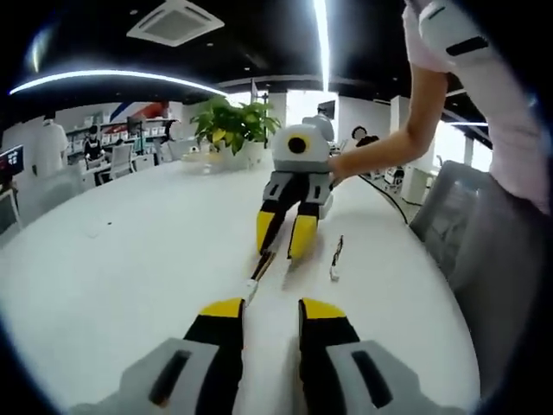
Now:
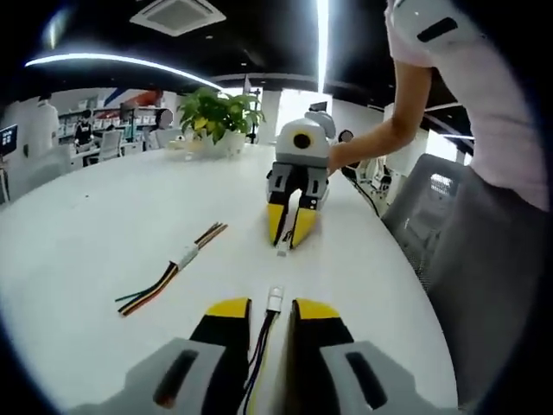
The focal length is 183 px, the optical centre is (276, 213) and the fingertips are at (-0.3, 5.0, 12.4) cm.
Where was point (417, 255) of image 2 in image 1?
[439, 252]
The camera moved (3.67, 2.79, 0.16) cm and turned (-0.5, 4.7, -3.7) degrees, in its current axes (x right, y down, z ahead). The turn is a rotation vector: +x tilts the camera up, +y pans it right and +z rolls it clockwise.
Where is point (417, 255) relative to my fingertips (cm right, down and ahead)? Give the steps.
Same point in image 1: (439, 252)
Lens distortion: too large to triangulate
Depth ≈ 18.9 cm
Right of the camera ≈ 19.3 cm
Down from the camera ≈ 5.7 cm
Offset = (right, down, depth) - fingertips = (19.3, 5.7, 18.9) - (-0.3, 5.0, 12.4) = (19.6, 0.7, 6.5) cm
Is that point where the fingertips would close? no
